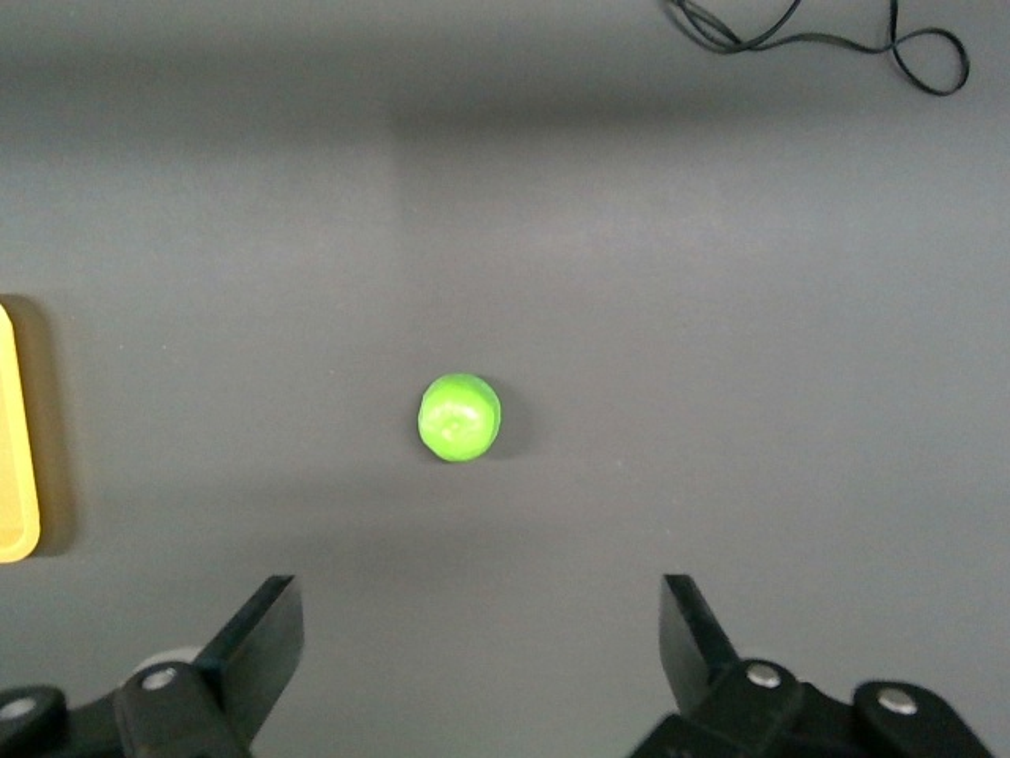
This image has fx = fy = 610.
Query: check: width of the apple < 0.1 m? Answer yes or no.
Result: yes
